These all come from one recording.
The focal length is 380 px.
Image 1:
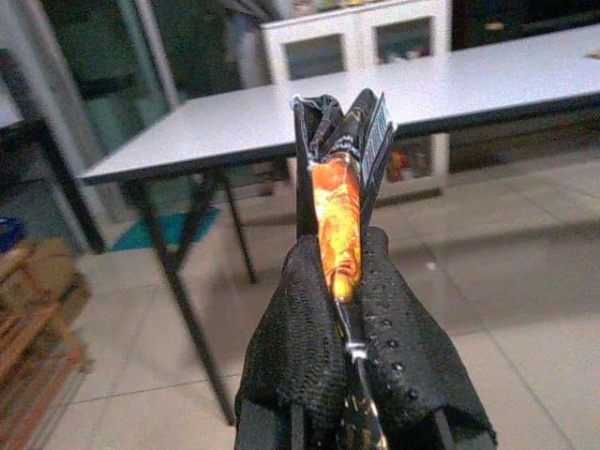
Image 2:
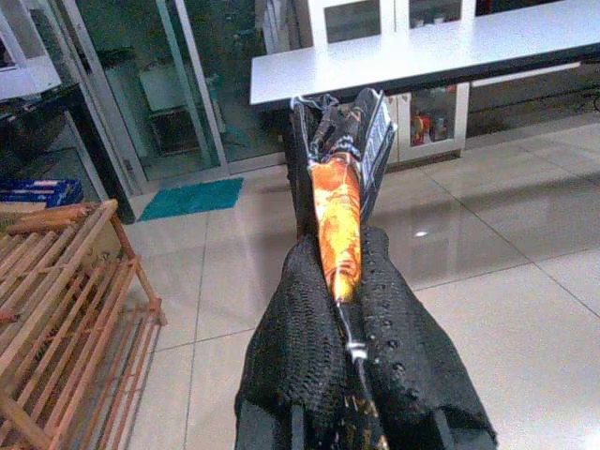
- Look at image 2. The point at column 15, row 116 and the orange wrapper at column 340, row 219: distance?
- About 1435 mm.
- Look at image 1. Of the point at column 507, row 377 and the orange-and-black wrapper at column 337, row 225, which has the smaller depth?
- It looks like the orange-and-black wrapper at column 337, row 225 is nearer.
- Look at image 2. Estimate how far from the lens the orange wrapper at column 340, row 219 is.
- Somewhere near 80 mm.
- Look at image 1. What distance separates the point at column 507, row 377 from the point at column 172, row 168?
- approx 909 mm
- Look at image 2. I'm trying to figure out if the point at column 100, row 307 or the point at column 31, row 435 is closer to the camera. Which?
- Looks like the point at column 31, row 435.
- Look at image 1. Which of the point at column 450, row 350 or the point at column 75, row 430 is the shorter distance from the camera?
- The point at column 450, row 350.
